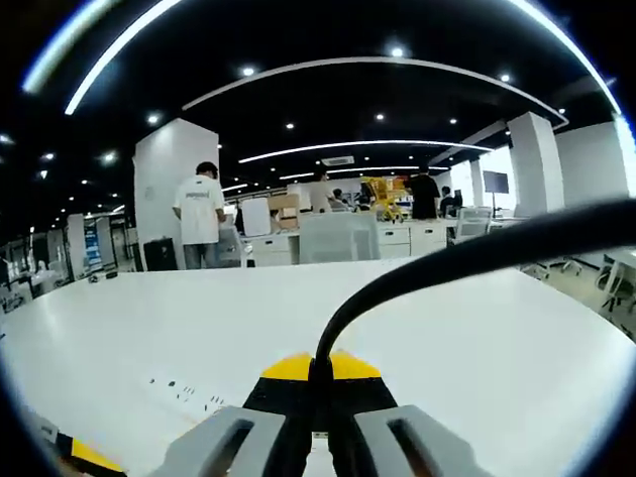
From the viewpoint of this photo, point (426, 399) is 0.14 m away.
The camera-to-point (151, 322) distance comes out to 0.33 m.
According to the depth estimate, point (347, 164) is 5.17 m from the camera.
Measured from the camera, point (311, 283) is 0.54 m away.
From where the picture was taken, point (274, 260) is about 2.13 m away.
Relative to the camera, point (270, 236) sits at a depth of 2.10 m.
